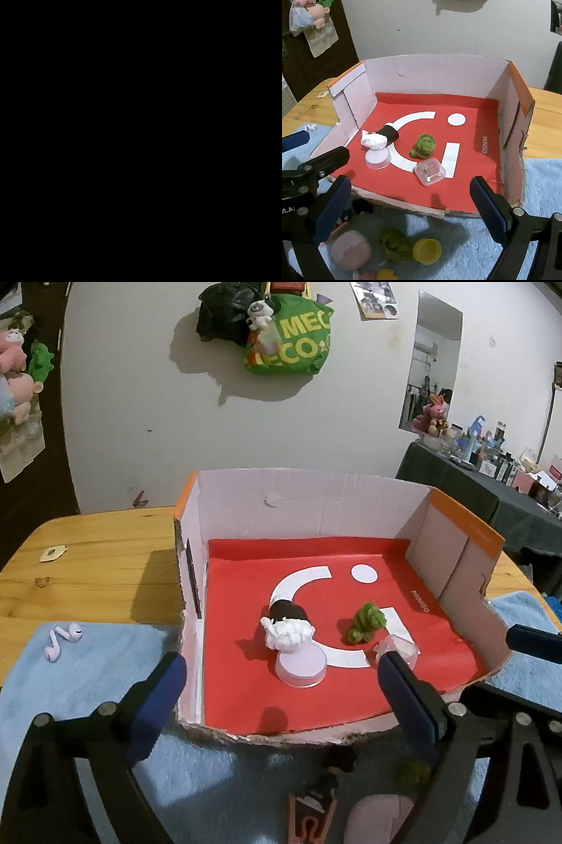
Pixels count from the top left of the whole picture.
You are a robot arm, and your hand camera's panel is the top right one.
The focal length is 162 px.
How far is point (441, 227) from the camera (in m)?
0.163
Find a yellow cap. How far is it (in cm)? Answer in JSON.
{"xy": [427, 250], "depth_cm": 13.4}
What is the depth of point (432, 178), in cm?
19.4
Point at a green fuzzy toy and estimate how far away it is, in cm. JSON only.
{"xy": [425, 145], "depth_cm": 21.7}
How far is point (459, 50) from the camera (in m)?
1.119
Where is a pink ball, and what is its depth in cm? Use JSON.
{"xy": [350, 252], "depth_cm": 13.4}
